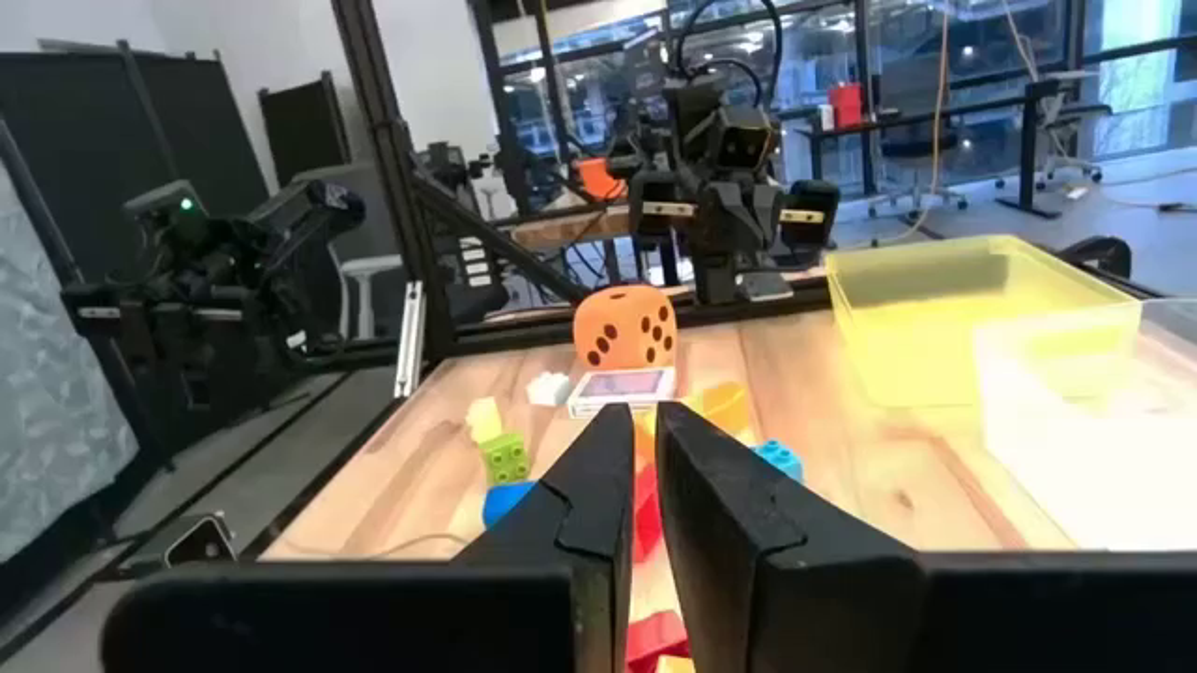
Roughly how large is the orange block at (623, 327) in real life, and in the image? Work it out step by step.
True size ≈ 10.8 cm
Edges: (573, 330), (675, 324)
Size in pixels = √((675 - 573)² + (330 - 324)²) = 102 px
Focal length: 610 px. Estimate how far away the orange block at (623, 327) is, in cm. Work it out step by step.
Depth = focal length × true size / size in pixels = 610 × 10.8 / 102 = 64.6 cm
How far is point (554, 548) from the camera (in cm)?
5.9
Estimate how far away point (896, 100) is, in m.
4.12
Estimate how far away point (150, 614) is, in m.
0.03
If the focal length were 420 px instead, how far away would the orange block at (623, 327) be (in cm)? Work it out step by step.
Depth = focal length × true size / size in pixels = 420 × 10.8 / 102 = 44.5 cm
